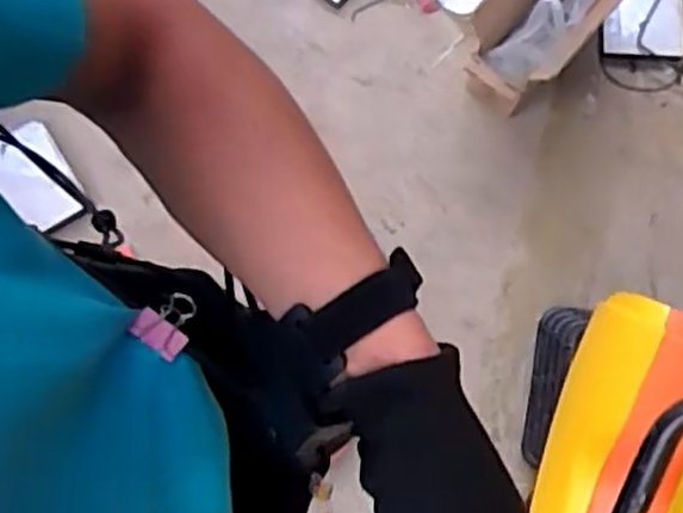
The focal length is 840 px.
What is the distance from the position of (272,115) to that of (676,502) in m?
0.303

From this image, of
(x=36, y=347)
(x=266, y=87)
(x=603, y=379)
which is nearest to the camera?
(x=36, y=347)

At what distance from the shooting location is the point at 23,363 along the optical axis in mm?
294

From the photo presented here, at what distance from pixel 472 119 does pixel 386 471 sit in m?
1.163

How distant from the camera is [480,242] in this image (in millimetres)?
1412

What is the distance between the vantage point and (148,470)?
0.412 metres

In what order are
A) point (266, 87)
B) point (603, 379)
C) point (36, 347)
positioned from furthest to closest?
point (603, 379) → point (266, 87) → point (36, 347)

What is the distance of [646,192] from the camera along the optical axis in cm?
143.2

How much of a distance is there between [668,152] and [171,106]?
126.8cm

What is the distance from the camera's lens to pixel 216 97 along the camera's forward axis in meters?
0.375

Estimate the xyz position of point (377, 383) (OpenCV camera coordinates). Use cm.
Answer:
(1.6, 5.2, 35.2)

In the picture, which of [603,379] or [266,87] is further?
[603,379]

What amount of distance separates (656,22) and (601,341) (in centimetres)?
78.2

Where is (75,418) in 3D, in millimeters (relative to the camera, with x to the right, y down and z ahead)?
(-96, 59, 331)

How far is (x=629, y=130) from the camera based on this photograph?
1.468 meters

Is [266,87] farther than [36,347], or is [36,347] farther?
[266,87]

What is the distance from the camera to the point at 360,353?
0.363 m

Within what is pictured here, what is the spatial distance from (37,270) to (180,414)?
0.119m

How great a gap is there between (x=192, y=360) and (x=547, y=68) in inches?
38.81

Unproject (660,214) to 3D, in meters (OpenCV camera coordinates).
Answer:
(0.565, -0.074, 1.416)

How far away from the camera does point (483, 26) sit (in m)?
1.382

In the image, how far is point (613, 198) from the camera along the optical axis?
1.433 metres
